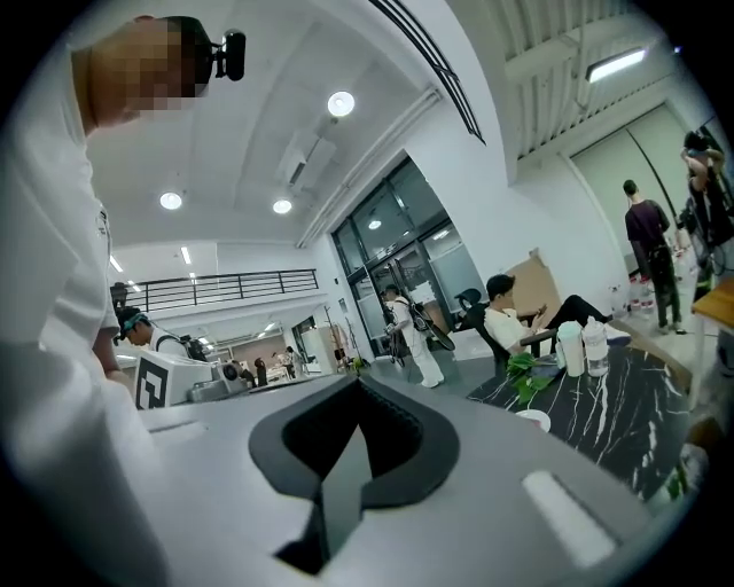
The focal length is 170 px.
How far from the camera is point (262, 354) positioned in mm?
5620

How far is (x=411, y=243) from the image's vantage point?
159.03 inches

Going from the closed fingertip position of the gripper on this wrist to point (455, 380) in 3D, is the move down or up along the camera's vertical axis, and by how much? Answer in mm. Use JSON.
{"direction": "down", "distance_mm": 1183}

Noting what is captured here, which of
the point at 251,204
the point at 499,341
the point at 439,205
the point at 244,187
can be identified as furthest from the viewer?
the point at 251,204

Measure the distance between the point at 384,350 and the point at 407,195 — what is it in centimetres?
441.9

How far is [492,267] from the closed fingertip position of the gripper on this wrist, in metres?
3.403

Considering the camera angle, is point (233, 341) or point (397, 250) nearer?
point (397, 250)

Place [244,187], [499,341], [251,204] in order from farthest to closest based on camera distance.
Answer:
[251,204]
[244,187]
[499,341]

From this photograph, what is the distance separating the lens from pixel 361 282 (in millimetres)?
5469

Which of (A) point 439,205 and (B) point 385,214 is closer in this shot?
(A) point 439,205

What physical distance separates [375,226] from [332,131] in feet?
9.115

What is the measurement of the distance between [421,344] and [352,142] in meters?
4.889

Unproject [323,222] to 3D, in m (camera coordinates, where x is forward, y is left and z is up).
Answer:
(5.574, 1.319, 2.270)

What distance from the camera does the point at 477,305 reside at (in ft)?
4.641

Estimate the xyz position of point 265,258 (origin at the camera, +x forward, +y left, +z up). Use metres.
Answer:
(5.430, 3.337, 1.074)

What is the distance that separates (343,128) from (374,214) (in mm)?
2436

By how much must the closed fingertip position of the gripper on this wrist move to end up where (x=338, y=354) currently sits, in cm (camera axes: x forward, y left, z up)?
(562.3, 82.2, -219.7)

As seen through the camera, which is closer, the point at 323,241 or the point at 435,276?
the point at 435,276

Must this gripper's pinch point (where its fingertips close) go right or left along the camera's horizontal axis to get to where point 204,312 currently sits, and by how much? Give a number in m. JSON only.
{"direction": "left", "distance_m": 4.276}

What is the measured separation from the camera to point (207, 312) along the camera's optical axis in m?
3.749

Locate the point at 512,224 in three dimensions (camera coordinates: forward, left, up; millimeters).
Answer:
(2250, -2482, 1095)

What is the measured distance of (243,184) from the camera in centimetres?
401.2

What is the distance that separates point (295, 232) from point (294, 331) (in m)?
4.004

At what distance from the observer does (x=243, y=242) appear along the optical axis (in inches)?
197.01

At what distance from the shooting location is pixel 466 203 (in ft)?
8.990

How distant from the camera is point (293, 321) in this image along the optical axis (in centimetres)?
644.5

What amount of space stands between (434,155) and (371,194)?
7.091 ft
